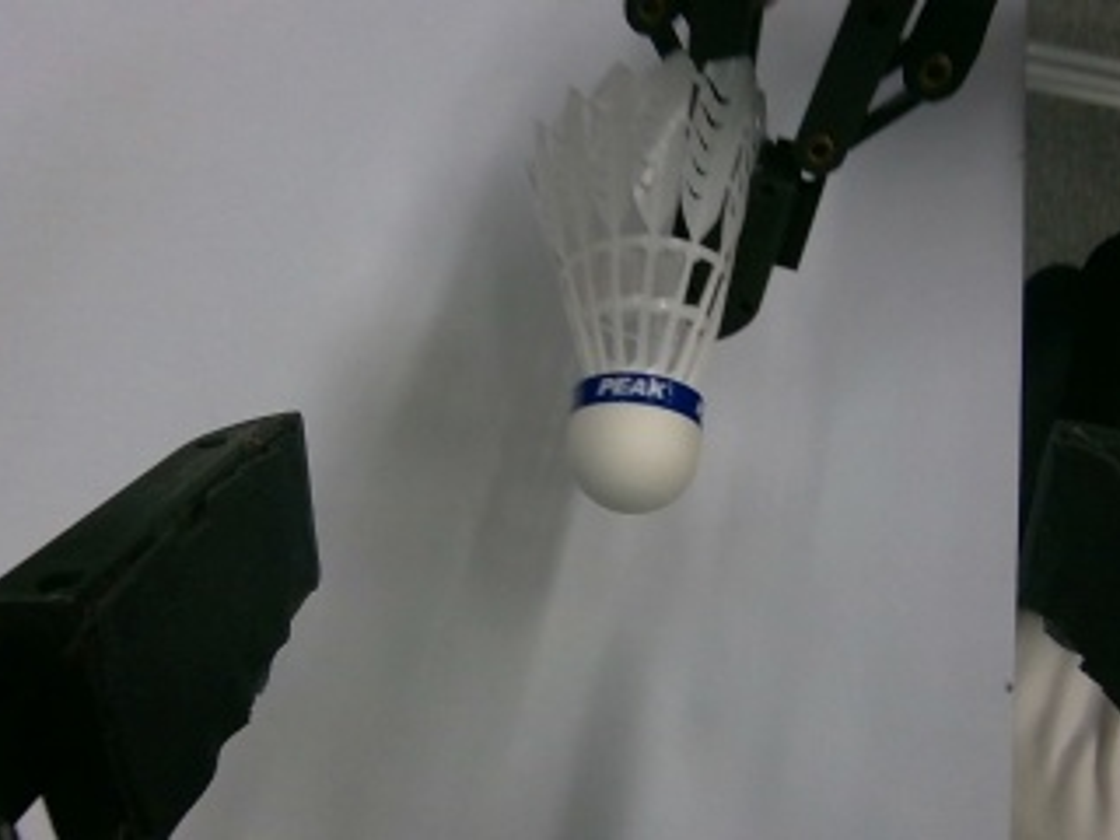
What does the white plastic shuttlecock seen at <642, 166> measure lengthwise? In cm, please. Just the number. 8.4
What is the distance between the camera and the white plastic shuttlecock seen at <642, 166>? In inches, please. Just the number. 5.6
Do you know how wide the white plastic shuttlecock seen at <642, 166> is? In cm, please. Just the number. 3.4
